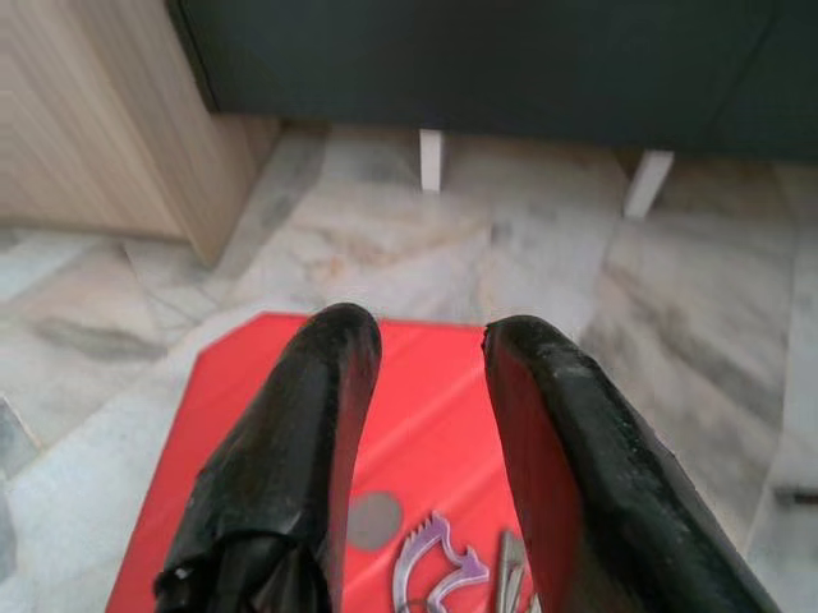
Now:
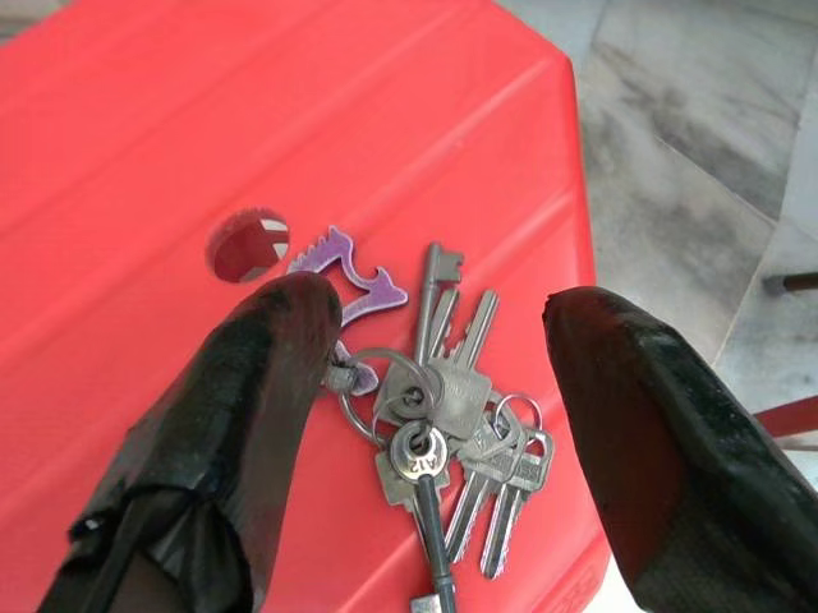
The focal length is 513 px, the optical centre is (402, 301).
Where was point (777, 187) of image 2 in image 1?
[776, 400]
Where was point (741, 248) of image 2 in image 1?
[750, 457]
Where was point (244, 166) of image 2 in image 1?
[373, 457]
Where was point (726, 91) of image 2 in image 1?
[721, 311]
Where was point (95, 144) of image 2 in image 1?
hidden
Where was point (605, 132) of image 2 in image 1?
[619, 343]
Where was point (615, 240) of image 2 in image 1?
hidden
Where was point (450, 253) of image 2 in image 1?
[517, 540]
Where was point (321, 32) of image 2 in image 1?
[423, 353]
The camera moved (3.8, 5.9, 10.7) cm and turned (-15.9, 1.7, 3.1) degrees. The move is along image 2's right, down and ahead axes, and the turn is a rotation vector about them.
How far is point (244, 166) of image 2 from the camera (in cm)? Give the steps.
Match in image 1: (373, 457)
Lens distortion: small
Without the rotation = (373, 457) rotated by (15.9, -1.7, -3.1) degrees = (364, 312)
Disparity in y = 312 - 166 = 146 px
Pixels from centre = 312 - 301 = 11 px
Depth = (focal length * move down - pixels from centre * move ahead) / disparity = (513 * 5.9 - 11 * 10.7) / 146 = (3026.7 - 117.7) / 146 = 2909 / 146 = 19.9 cm
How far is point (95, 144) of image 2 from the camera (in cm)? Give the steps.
Match in image 1: hidden, so can't triangulate
Estimated depth ~ 20.4 cm
